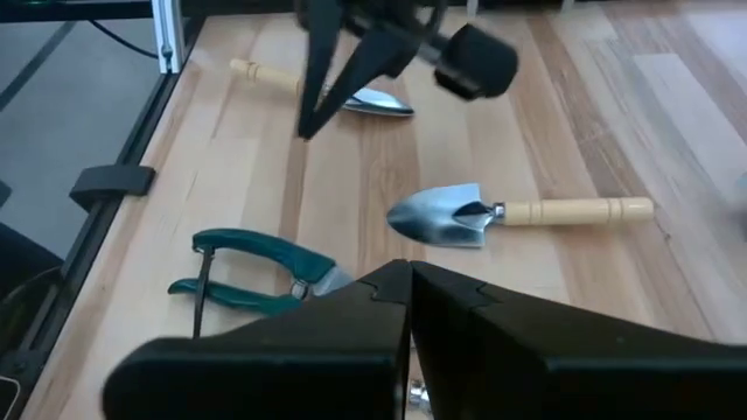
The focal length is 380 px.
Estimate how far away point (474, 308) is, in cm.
6.2
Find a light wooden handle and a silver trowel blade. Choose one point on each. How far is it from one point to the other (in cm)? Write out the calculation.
Light wooden handle: pixel (600, 210), depth ≈ 25.4 cm
Silver trowel blade: pixel (421, 217), depth ≈ 27.2 cm
Offset in the image plane ≈ 11.8 cm
Depth offset = 27.2 - 25.4 = 1.8 cm
Total distance = sqrt(offset in the image plane^2 + depth offset^2) = sqrt(11.8^2 + 1.8^2) = 11.9 cm
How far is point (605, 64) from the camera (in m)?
0.36
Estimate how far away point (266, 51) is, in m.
0.40
